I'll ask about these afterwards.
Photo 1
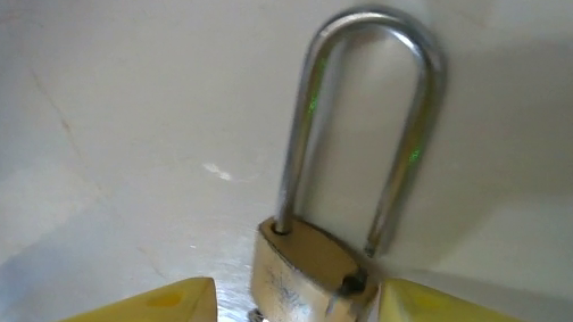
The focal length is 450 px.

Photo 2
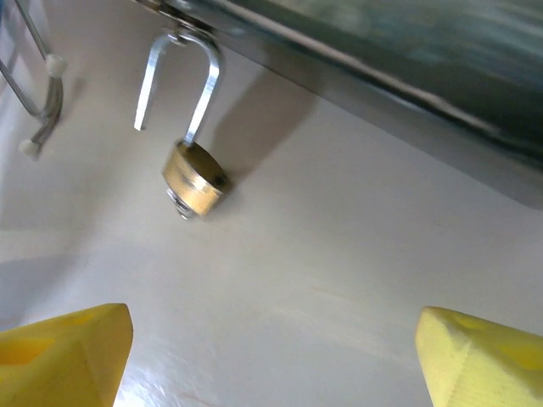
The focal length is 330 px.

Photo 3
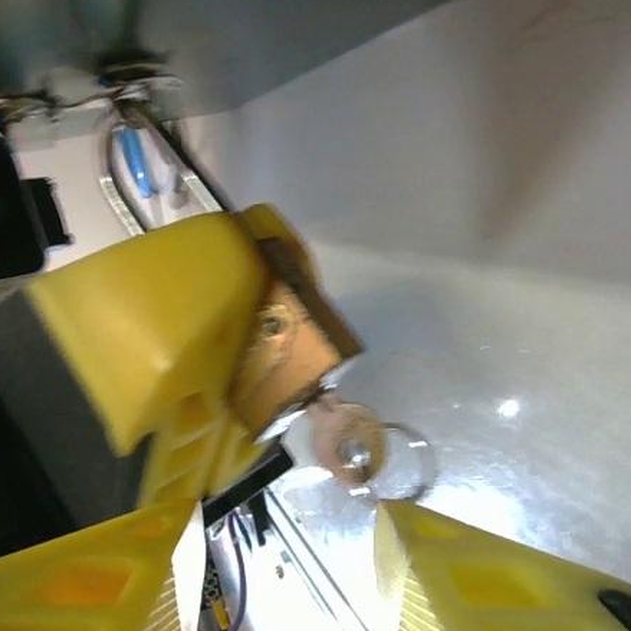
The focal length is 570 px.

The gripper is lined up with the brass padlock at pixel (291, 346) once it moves 0 inches right and 1 inch up.
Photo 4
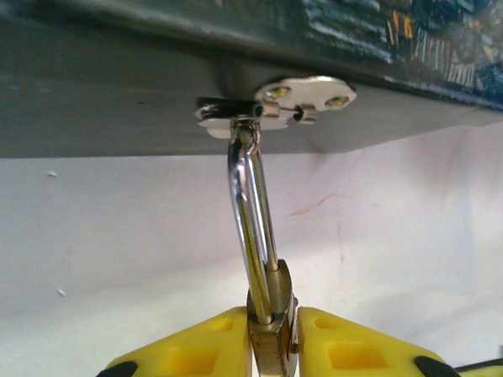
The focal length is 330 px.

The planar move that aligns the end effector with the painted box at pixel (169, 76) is 1 inch left and 3 inches up.
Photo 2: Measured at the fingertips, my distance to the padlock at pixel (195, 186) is 3 inches.
